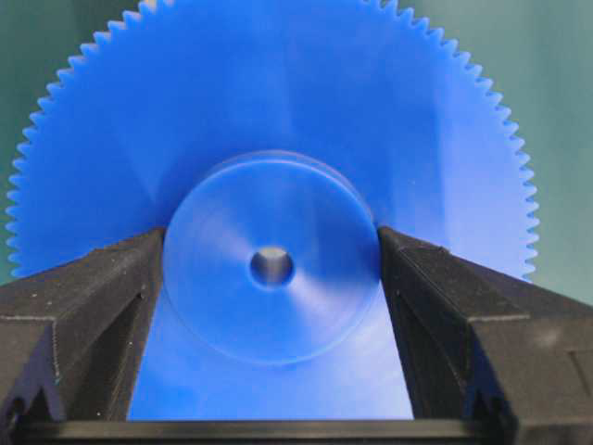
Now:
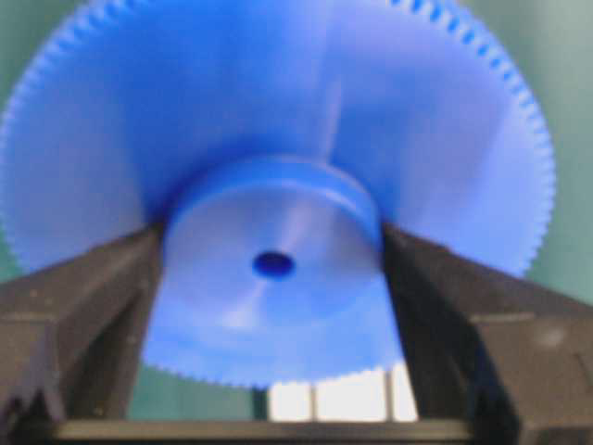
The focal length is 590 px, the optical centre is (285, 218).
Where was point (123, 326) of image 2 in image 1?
on the gripper
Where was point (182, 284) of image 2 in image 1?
hidden
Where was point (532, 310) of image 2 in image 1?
on the gripper
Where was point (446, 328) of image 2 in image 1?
on the gripper
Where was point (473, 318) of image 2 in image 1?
on the gripper
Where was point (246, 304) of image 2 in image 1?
hidden
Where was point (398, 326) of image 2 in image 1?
on the gripper
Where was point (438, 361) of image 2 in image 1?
on the gripper
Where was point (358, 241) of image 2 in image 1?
moved
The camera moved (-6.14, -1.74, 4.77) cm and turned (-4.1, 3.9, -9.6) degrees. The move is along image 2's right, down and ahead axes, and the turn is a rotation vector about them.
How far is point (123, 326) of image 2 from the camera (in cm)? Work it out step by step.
Match in image 1: it moves with the camera, so can't triangulate
Estimated depth ≈ 13.7 cm
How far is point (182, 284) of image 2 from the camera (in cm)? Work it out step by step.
Match in image 1: hidden, so can't triangulate
Estimated depth ≈ 16.8 cm
